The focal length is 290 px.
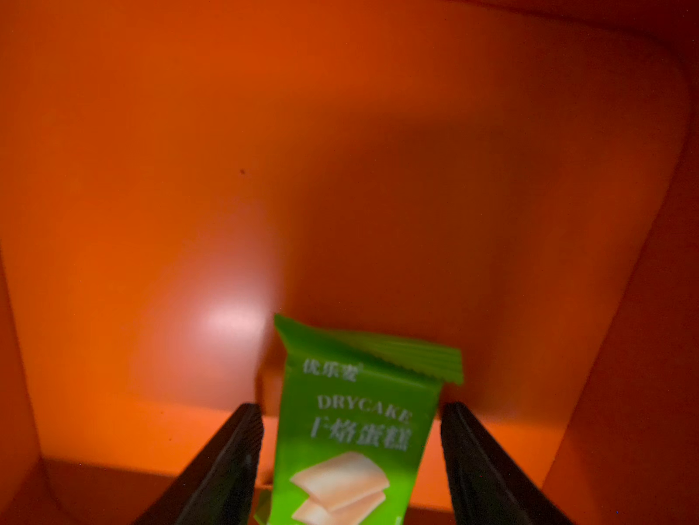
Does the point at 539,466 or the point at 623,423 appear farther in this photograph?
the point at 539,466

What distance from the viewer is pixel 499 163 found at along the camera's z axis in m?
0.083

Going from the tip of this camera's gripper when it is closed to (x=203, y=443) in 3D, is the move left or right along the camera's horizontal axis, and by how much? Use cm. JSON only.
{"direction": "left", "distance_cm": 5.6}

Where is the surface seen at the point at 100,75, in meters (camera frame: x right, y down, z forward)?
(-0.066, -0.046, 0.074)

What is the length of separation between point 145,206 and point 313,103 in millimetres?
56

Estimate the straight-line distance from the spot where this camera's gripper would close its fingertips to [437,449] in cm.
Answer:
3.6

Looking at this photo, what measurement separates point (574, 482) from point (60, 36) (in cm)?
19.5

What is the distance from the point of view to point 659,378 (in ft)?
0.262

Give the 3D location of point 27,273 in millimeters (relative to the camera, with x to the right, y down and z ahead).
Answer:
(-100, 3, 88)

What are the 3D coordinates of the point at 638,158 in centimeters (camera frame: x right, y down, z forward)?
(7.9, -2.7, 8.3)

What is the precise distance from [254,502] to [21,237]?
110 mm

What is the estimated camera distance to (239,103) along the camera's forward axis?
3.04 inches

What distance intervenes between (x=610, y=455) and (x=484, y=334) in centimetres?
4.7

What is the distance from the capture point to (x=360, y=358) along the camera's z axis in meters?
0.081

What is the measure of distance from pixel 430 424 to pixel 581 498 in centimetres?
6.0

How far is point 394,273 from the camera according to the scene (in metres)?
0.091

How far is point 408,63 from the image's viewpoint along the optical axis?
0.076 metres

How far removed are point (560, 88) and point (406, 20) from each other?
43 millimetres

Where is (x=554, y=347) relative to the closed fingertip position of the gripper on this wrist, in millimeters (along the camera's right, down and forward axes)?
(65, -24, 3)

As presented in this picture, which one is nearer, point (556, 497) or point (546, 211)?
point (546, 211)

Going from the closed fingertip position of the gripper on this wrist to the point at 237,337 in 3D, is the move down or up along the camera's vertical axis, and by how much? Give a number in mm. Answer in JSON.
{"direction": "up", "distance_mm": 27}

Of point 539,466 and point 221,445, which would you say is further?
point 539,466

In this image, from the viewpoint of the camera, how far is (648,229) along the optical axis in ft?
0.287

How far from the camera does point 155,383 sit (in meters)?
0.100

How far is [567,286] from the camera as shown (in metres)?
0.093
